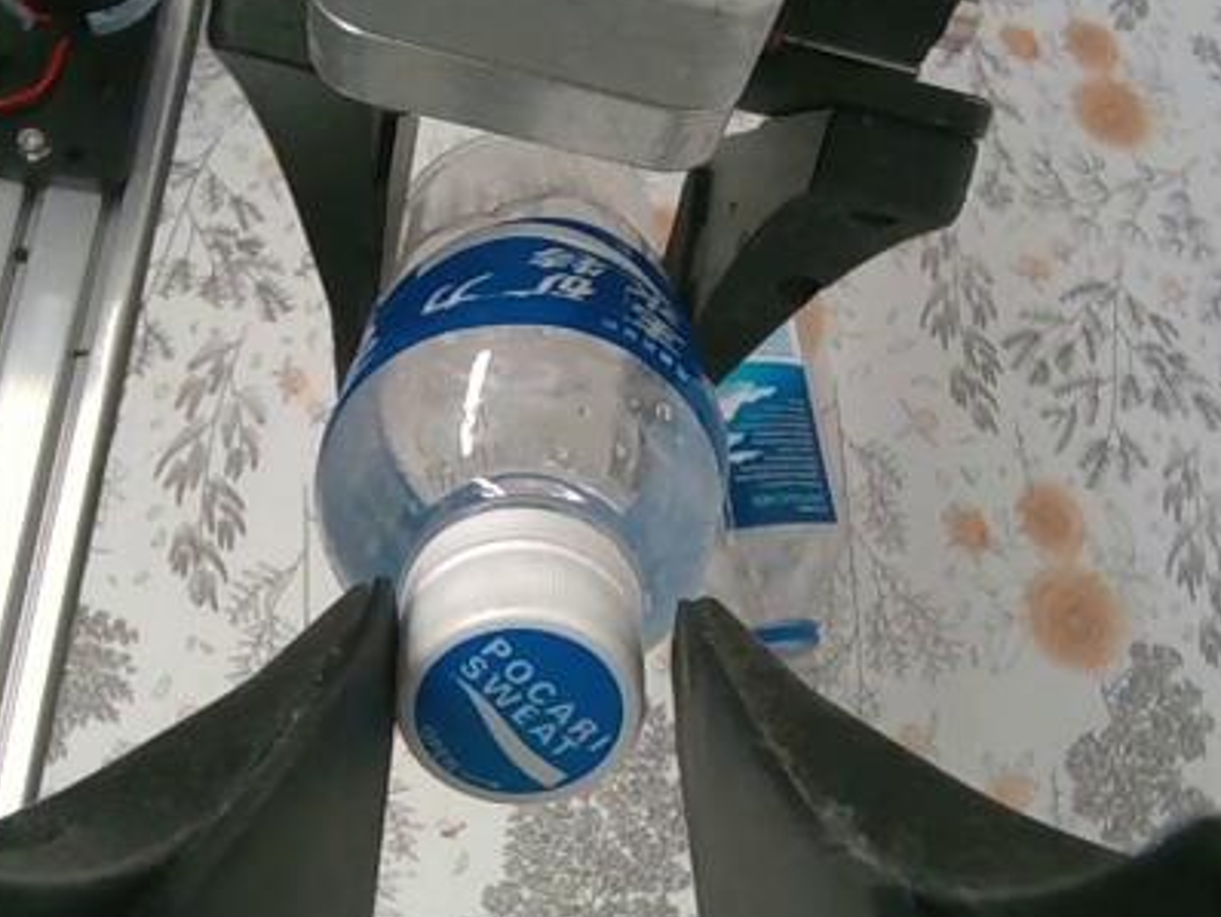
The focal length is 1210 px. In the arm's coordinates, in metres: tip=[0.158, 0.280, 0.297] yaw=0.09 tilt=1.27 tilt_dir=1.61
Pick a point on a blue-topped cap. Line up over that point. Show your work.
Blue-topped cap: pixel (513, 673)
Spot straight below the gripper: (534, 622)
Offset right in the image ≈ -0.004 m
Offset up in the image ≈ -0.009 m
Image right, in the arm's axes = (cos(yaw), sin(yaw)) = (cos(0.09), sin(0.09)) = (0.996, 0.090)
Image up, in the arm's axes = (-sin(yaw), cos(yaw)) = (-0.090, 0.996)
Move = offset right × image right + offset up × image up = -0.004 × (0.996, 0.090) + (-0.009) × (-0.090, 0.996) = (-0.003, -0.009) m
Goal = tip + move = (0.158, 0.280) + (-0.003, -0.009) = (0.155, 0.271) m
Distance to move = √((-0.003)² + (-0.009)²) = 0.009 m
Already lined up (within 0.02 m)? 0.009 < 0.02, so yes
